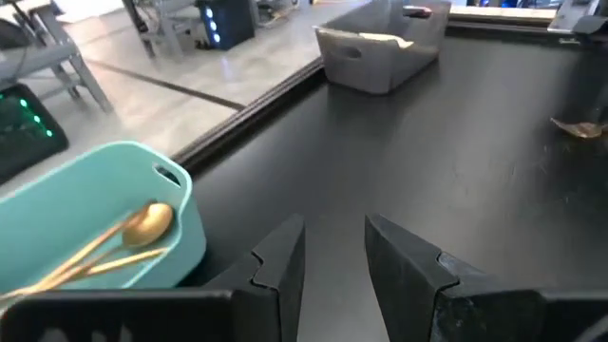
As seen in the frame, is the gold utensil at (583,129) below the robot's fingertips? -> no
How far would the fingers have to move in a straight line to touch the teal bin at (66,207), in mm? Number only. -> 303
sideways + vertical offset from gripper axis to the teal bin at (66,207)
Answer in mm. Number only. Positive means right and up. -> (-241, -75)
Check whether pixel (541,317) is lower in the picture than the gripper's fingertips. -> yes
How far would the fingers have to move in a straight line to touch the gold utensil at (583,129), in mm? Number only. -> 382
